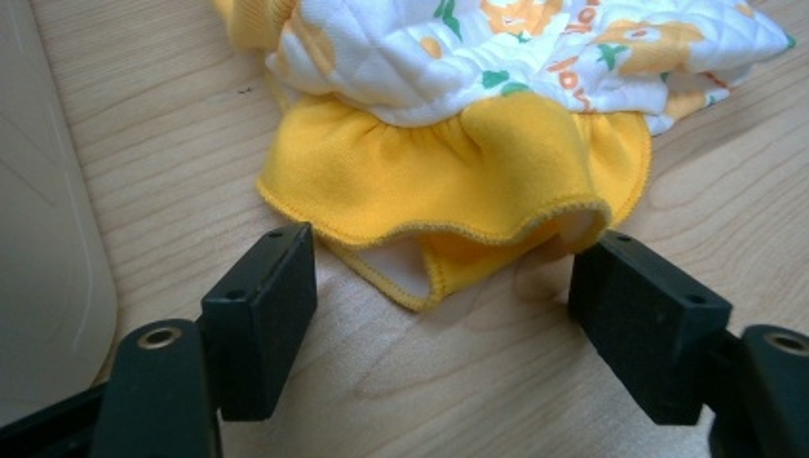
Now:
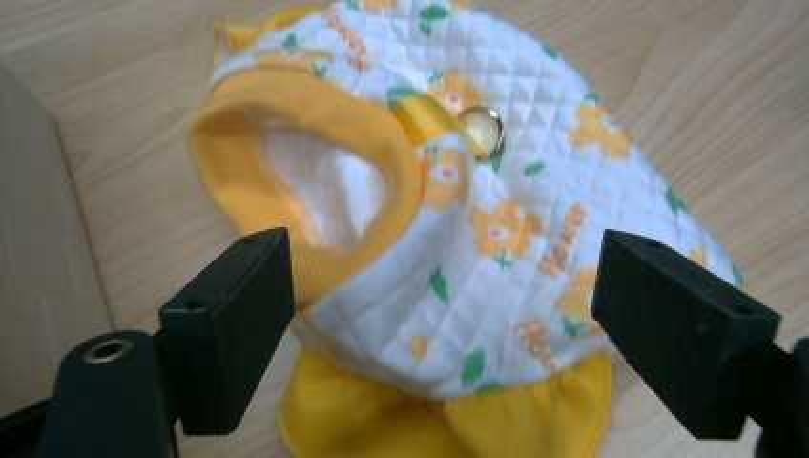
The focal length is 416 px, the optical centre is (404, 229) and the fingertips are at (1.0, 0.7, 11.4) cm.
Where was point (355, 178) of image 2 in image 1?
out of view
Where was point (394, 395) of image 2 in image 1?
[398, 134]
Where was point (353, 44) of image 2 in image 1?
out of view
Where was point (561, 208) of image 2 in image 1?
out of view
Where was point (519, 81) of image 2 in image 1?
out of view
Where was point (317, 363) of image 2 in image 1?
[307, 108]
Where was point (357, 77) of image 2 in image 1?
out of view
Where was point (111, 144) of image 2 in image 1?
out of view
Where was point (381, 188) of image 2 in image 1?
out of view
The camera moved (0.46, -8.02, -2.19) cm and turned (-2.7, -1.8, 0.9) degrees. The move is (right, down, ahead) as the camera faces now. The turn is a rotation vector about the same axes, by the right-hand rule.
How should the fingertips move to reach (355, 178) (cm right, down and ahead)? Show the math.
In image 1: out of view, so can't triangulate
Depth by eye ≈ 14.5 cm
Right of the camera = (x - centre x) * depth / focal length = (355 - 404) * 14.5 / 416 = -1.7 cm
Down from the camera = (y - centre y) * depth / focal length = (178 - 229) * 14.5 / 416 = -1.8 cm
From the fingertips = (right, down, depth) - fingertips = (-1.7, -1.8, 14.5) - (1.0, 0.7, 11.4) = (-2.7, -2.5, 3.1) cm
Between the fingers? no
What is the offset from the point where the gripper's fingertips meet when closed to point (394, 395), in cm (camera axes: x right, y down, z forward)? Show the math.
In image 1: (398, 134)
Lens distortion: small
With the camera's turn undone = (398, 134) rotated by (2.7, 1.8, -0.9) degrees = (409, 113)
Disparity in y = 113 - 395 = -282 px
Pixels from centre = 113 - 229 = -116 px
Depth = (focal length * move down - pixels from centre * move ahead) / disparity = (416 * (-8.02) - (-116) * (-2.19)) / (-282) = (-3336.32 - 254.04) / (-282) = -3590.36 / (-282) = 12.7 cm
Right of the camera = (x - centre x) * depth / focal length = (394 - 404) * 12.7 / 416 = -0.3 cm
Down from the camera = (y - centre y) * depth / focal length = (395 - 229) * 12.7 / 416 = 5.1 cm
From the fingertips = (right, down, depth) - fingertips = (-0.3, 5.1, 12.7) - (1.0, 0.7, 11.4) = (-1.3, 4.4, 1.3) cm
Between the fingers? no
